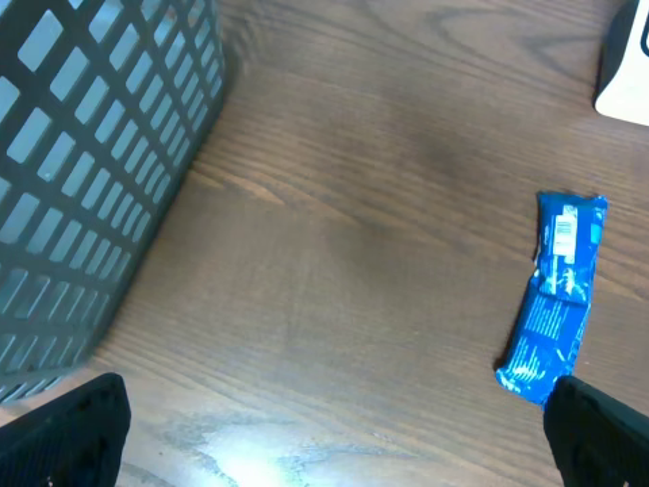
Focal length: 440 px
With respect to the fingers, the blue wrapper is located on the right.
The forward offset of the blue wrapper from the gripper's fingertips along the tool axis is 239 mm.
